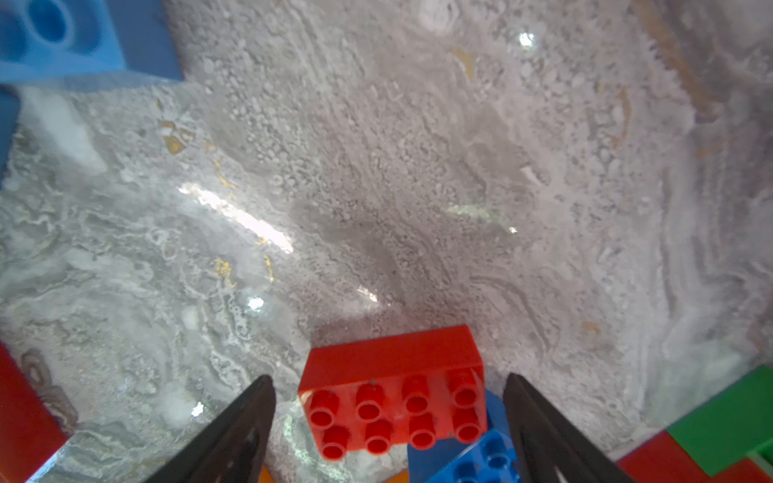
In the camera picture, the vertical way to aim at the blue brick at pixel column 84, row 46 is up.
The blue brick at pixel column 84, row 46 appears at a camera distance of 2 inches.
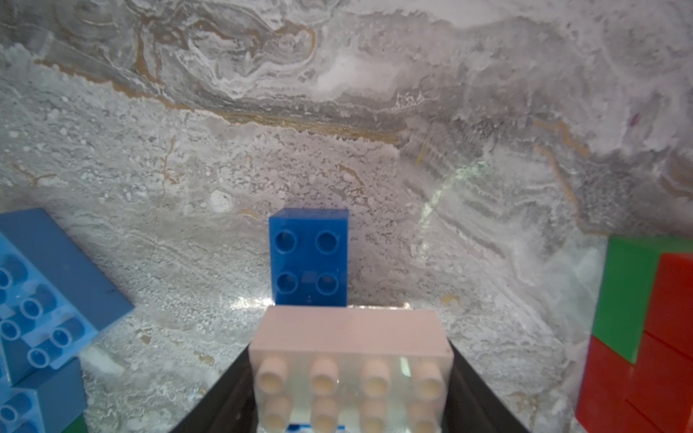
In the camera picture, the vertical way to aim at the green brick at pixel column 631, row 254 is up.
The green brick at pixel column 631, row 254 appears at a camera distance of 4 inches.
